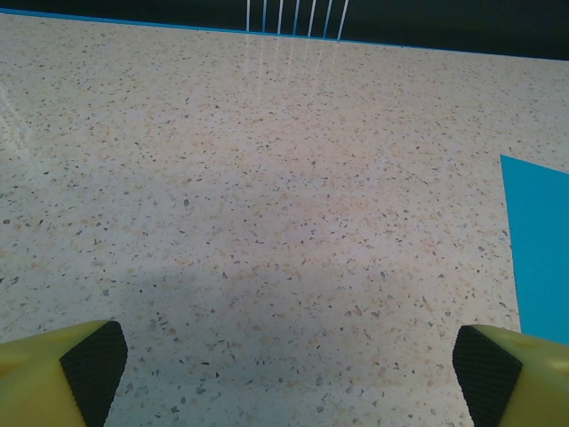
Q1. Need to know how much deeper the spot at pixel x=278, y=211 is than the spot at pixel x=151, y=375.
a: 3.6 centimeters
b: 6.8 centimeters
A1. b

Q2. Check whether the distance from the camera to the spot at pixel x=353, y=414 exceeds 8 centimeters.
a: No
b: Yes
A2. b

Q3. How far away from the viewer does the spot at pixel x=441, y=22 sit?
a: 42.4 centimeters
b: 81.9 centimeters
c: 22.0 centimeters
d: 11.4 centimeters
A3. a

Q4. what is distance of the spot at pixel x=466, y=318 to the camera
a: 18.7 centimeters
b: 36.6 centimeters
c: 71.8 centimeters
A4. a

